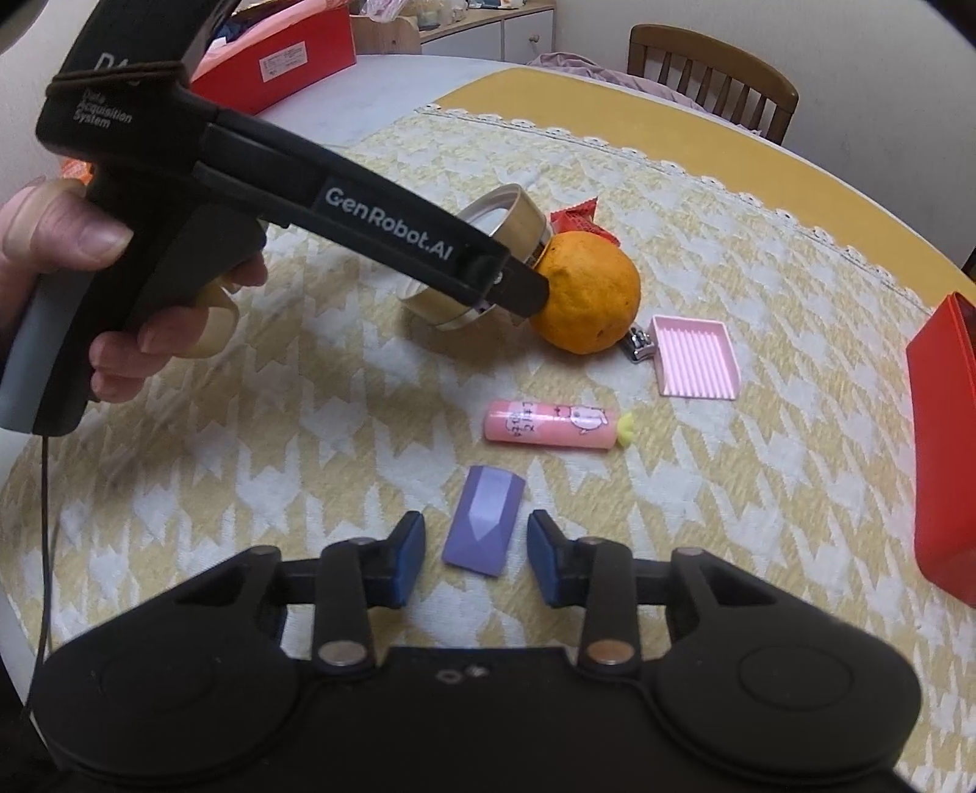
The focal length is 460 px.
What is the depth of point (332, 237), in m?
0.10
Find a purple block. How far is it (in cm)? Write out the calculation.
Position in the image: (482, 524)
Edges: (470, 570), (497, 468)
Size in pixels = √((497 - 470)² + (570 - 468)²) = 106 px
Real size ≈ 3.9 cm
Depth = focal length · real size / size in pixels = 460 · 3.9 / 106 = 16.9 cm
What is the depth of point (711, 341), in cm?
21.4
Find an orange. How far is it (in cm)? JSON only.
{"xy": [595, 282], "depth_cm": 17.4}
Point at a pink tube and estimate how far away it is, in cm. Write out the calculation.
Position in the image: (510, 422)
Edges: (485, 419), (616, 429)
Size in pixels = √((616 - 485)² + (429 - 419)²) = 131 px
Real size ≈ 5.3 cm
Depth = focal length · real size / size in pixels = 460 · 5.3 / 131 = 18.6 cm
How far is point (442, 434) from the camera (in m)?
0.19
